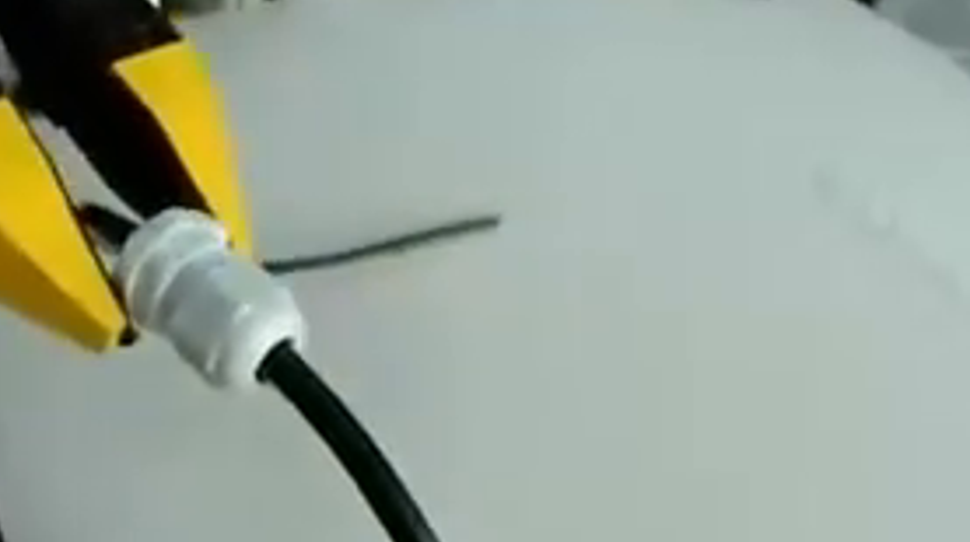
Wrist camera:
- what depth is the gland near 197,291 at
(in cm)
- 10.9 centimetres
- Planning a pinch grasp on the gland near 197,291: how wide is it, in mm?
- 18 millimetres
